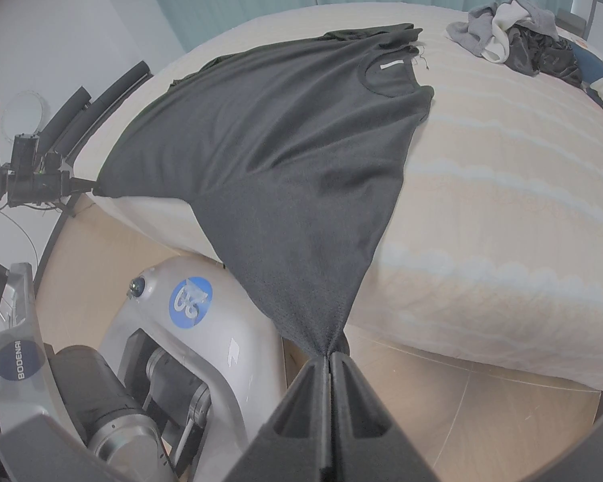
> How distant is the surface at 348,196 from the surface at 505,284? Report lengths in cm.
12.4 cm
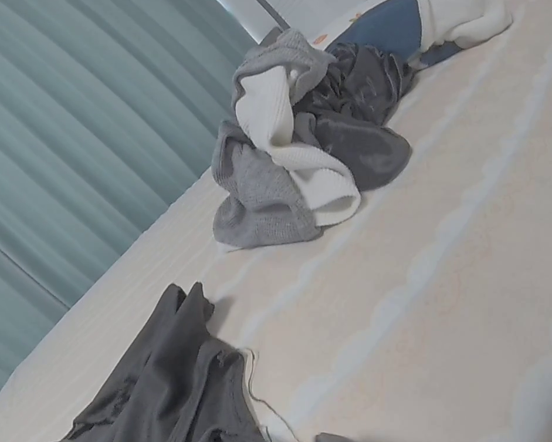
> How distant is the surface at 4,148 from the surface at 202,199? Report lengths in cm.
122.5 cm
